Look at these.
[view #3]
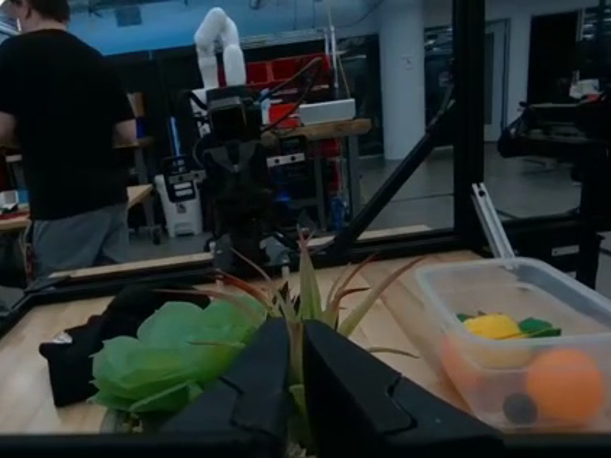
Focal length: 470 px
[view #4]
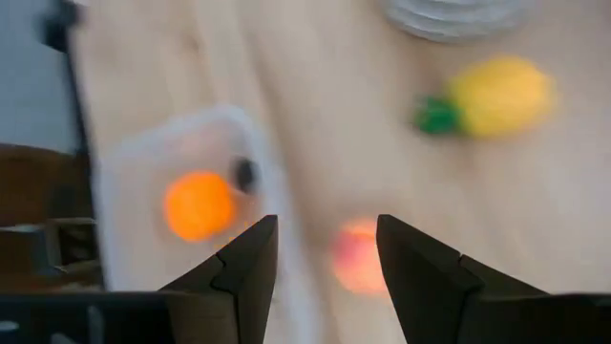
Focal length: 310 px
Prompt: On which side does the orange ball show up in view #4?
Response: left

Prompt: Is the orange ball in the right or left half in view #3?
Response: right

